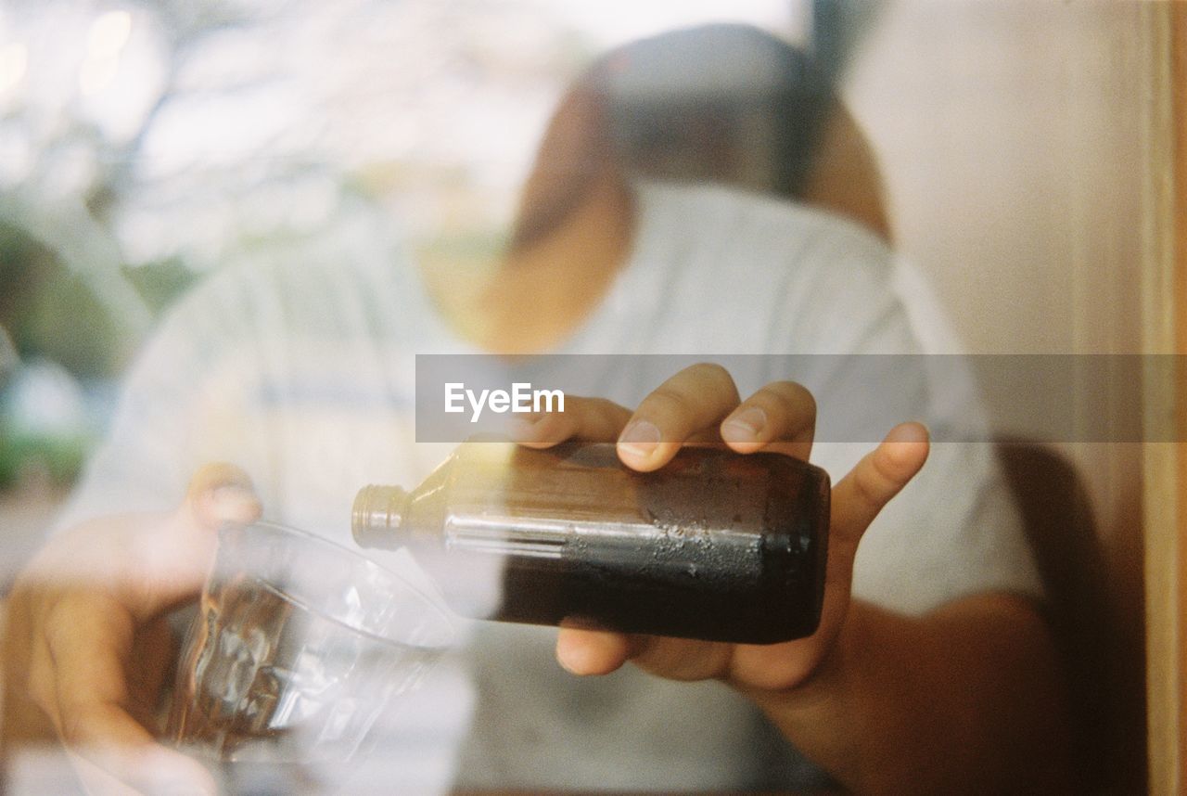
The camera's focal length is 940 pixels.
[request] width check, the glass bottle vs 3 centimeters: is it wider
[reply] yes
[request] Longest side of the glass bottle — how long in centimeters? Leave out the unit.
[reply] 16.3
